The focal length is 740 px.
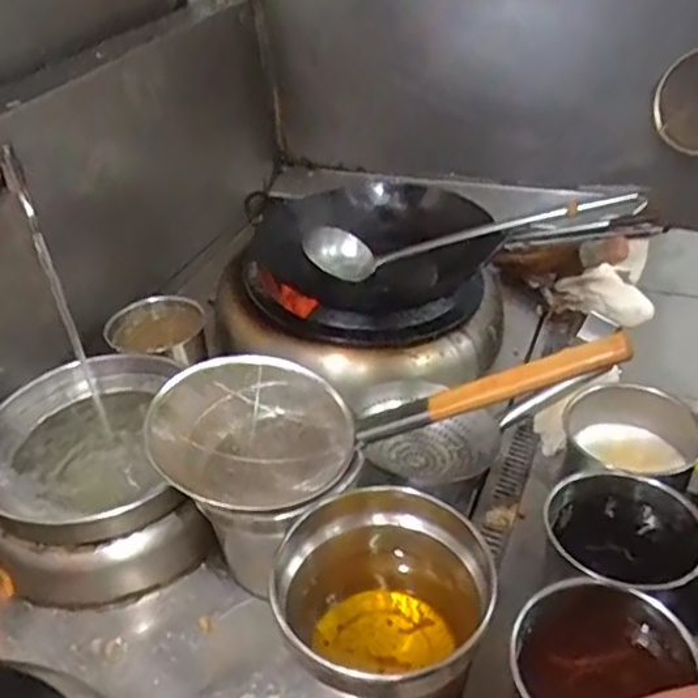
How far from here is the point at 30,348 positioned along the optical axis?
1.224 meters

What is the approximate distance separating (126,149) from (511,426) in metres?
0.918

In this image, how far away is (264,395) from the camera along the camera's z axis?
1.000m

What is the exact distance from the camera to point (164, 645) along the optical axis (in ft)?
3.087

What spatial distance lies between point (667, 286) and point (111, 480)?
1295mm

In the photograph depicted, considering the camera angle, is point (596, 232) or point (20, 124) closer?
point (20, 124)

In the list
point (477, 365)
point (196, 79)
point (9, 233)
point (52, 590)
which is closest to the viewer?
point (52, 590)

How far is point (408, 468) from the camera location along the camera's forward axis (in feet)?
3.762

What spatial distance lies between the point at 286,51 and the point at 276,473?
1.223 metres

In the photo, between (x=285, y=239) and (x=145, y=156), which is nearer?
(x=285, y=239)

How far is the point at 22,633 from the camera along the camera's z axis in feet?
3.195

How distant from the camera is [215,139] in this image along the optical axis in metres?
1.650

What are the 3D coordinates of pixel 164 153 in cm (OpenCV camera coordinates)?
(-38.8, -41.0, 155.8)

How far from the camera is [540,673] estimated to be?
29.96 inches

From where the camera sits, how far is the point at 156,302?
4.418 ft

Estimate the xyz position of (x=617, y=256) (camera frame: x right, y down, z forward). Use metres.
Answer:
(0.545, -0.187, 1.505)

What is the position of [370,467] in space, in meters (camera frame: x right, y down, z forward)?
(0.030, 0.165, 1.036)

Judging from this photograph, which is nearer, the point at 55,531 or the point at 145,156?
the point at 55,531

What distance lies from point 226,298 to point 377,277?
0.937 feet

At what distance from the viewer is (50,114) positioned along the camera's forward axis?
50.19 inches

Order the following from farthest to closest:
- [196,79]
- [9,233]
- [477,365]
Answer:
[196,79], [477,365], [9,233]

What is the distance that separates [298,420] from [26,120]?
0.697m

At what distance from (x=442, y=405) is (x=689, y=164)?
1065mm
